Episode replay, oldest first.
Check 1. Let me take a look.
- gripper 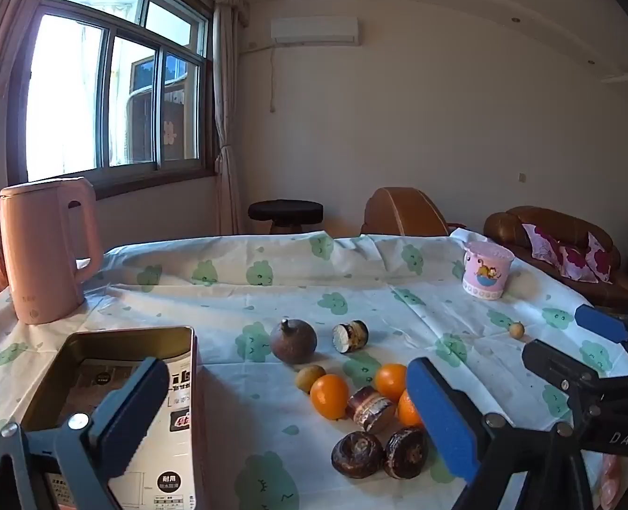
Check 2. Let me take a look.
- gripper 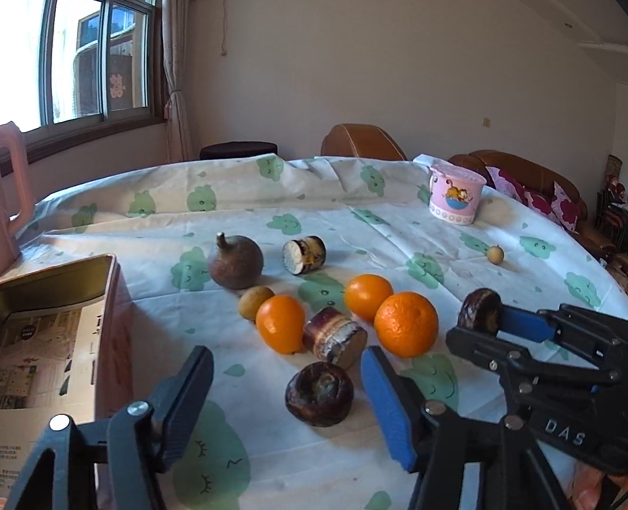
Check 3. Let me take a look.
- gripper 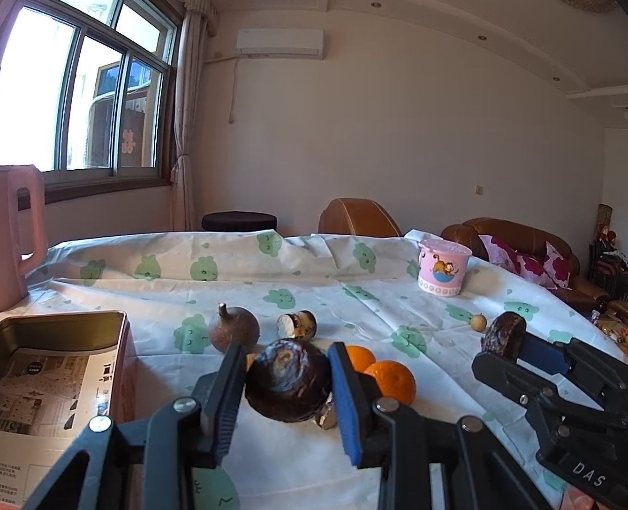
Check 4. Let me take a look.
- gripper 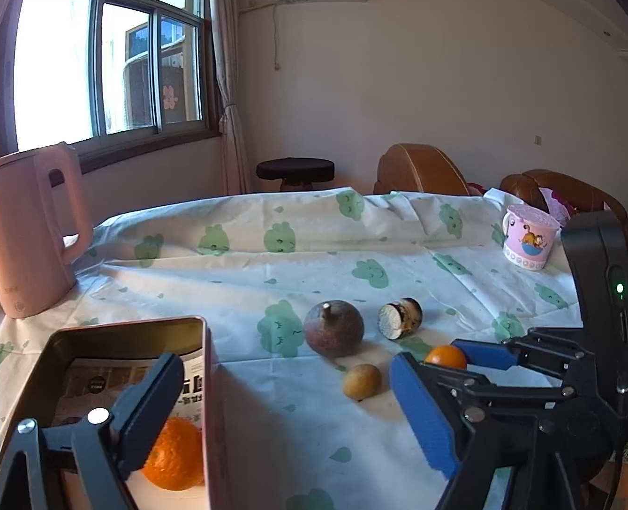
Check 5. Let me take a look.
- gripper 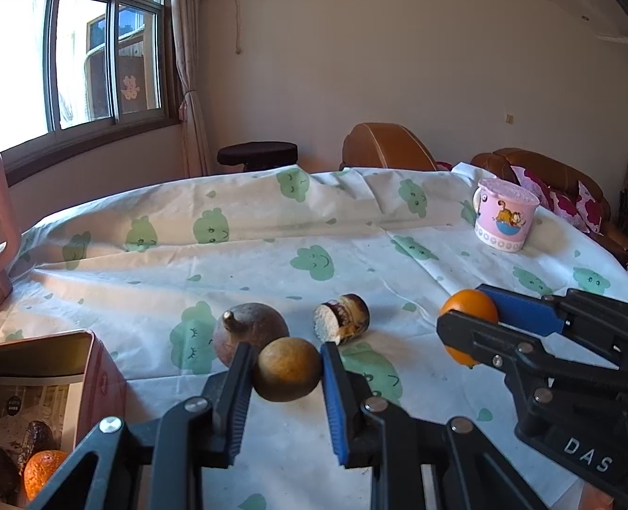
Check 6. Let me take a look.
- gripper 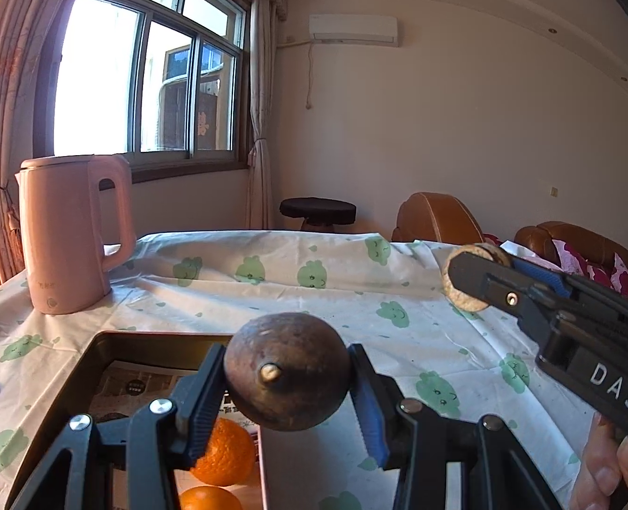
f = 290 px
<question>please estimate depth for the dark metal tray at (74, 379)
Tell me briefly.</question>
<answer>Around 14.6 cm.</answer>
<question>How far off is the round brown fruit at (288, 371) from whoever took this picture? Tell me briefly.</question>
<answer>Somewhere near 8.5 cm.</answer>
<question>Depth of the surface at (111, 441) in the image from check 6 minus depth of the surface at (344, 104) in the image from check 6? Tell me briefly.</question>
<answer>Estimated -227.0 cm.</answer>
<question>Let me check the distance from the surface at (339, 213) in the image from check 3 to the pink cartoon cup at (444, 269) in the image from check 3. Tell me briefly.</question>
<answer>Around 125.5 cm, point to point.</answer>
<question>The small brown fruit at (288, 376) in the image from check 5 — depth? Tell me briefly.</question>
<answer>Depth: 9.7 cm.</answer>
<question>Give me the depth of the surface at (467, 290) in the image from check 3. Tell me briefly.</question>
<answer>Somewhere near 49.4 cm.</answer>
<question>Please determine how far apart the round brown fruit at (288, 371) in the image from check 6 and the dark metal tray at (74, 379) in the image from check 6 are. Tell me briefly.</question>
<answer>It comes to 19.1 cm.</answer>
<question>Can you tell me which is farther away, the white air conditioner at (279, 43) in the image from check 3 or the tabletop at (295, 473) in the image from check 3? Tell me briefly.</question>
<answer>I think the white air conditioner.</answer>
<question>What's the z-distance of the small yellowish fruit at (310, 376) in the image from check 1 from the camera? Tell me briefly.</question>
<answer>About 24.4 cm.</answer>
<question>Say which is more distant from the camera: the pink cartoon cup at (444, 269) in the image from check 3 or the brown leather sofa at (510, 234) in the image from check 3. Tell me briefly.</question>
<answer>the brown leather sofa</answer>
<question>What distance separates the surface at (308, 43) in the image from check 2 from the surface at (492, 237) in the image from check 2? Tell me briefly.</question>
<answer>About 241.0 cm.</answer>
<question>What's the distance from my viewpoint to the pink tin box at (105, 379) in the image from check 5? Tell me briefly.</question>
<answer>I'd say 12.5 cm.</answer>
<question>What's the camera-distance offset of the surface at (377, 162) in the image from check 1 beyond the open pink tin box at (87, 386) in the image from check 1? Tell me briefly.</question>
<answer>Looks like 226.2 cm.</answer>
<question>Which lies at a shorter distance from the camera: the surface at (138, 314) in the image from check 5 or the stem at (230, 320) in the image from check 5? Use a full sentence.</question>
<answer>The nearer one is the stem at (230, 320) in the image from check 5.</answer>
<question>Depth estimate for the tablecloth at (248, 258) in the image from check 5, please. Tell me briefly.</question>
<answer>Estimated at 30.5 cm.</answer>
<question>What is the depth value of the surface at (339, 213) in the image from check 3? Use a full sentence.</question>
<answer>The camera is 168.5 cm from the surface at (339, 213) in the image from check 3.</answer>
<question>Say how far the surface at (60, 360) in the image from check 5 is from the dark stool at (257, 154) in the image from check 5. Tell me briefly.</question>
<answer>approx 191.8 cm</answer>
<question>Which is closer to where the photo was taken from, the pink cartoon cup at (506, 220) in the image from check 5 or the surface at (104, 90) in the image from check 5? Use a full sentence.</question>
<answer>The pink cartoon cup at (506, 220) in the image from check 5 is in front.</answer>
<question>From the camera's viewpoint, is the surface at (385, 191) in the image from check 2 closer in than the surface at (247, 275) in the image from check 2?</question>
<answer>Nope.</answer>
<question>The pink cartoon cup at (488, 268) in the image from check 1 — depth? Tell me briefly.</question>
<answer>Somewhere near 43.7 cm.</answer>
